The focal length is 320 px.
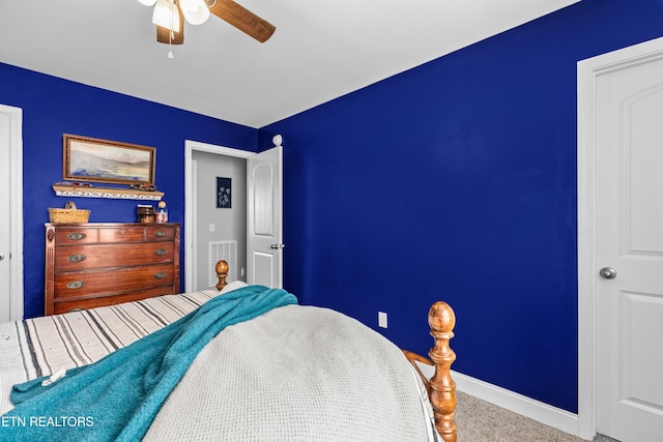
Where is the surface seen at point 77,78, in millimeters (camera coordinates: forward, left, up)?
(2777, 2232, 1255)

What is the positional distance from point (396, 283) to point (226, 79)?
2.32 meters

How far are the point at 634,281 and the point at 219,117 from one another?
3.96 metres

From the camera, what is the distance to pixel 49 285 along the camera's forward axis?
243 centimetres

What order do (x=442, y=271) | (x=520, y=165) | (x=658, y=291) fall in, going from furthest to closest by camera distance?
(x=442, y=271) → (x=520, y=165) → (x=658, y=291)

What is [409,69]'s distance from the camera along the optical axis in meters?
2.61

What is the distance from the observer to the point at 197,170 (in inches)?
186

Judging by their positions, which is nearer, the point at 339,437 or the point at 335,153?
the point at 339,437

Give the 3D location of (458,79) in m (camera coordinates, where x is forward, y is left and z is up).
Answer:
(2.32, -0.93, 1.04)

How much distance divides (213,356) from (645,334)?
2130mm

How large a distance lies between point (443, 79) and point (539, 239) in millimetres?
1344

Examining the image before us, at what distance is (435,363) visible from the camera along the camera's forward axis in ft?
3.35

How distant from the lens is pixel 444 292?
238 cm

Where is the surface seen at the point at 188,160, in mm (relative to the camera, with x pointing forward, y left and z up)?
(3541, 1606, 672)

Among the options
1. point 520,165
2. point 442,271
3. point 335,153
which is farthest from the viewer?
point 335,153

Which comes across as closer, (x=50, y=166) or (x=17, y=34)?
(x=17, y=34)

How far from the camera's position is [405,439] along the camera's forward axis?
2.57ft

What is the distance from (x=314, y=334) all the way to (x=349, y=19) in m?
1.88

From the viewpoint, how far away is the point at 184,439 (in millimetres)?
635

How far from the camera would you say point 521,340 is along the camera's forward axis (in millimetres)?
2006

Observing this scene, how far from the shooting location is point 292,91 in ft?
10.1

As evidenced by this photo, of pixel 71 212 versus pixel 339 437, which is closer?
pixel 339 437

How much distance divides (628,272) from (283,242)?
2.98 meters
